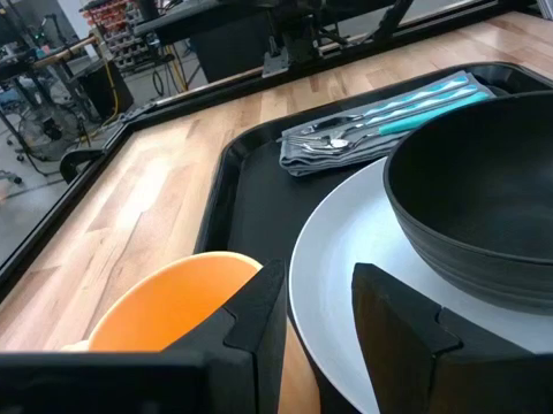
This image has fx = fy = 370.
Q1. Verify: the spot at pixel (391,288) has smaller depth from the camera than the spot at pixel (345,381).
A1. Yep.

Q2. Tell me how far it is between the spot at pixel (345,381) and the spot at pixel (391,288). (in centimetres)
A2. Approximately 10.7cm.

Q3. Which is closer: the spot at pixel (120,51), the spot at pixel (380,75)?
A3. The spot at pixel (380,75).

Q4. Is the spot at pixel (546,217) at less than 20cm from the camera?
A4. Nope.

Q5. how far the spot at pixel (380,75) from the spot at pixel (120,51)
(in centimetres)
A5. roughly 446.1cm

Q6. How much distance separates the camera from the spot at pixel (48,343)? (in centimetres)
A6. The spot at pixel (48,343) sits about 30.8cm away.

Q7. Could you estimate how far the spot at pixel (444,268) is from the camera? (in centimetres)
A7. The camera is 18.3cm from the spot at pixel (444,268).

Q8. Estimate, in the real 3D scene, the distance from the spot at pixel (48,343) to the spot at pixel (546,217). (in centimetres)
A8. 38.5cm

